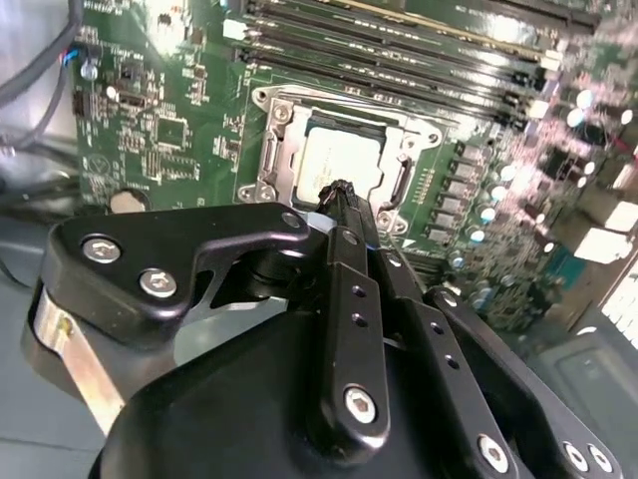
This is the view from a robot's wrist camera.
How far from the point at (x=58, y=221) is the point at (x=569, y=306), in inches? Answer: 13.2 in.
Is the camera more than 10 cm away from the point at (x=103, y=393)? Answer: No.
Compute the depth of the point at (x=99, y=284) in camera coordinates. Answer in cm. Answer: 6.8 cm.
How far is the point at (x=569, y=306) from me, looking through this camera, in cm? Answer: 24.2 cm.
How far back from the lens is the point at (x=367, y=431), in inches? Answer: 2.4 in.
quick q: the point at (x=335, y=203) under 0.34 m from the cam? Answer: Yes.
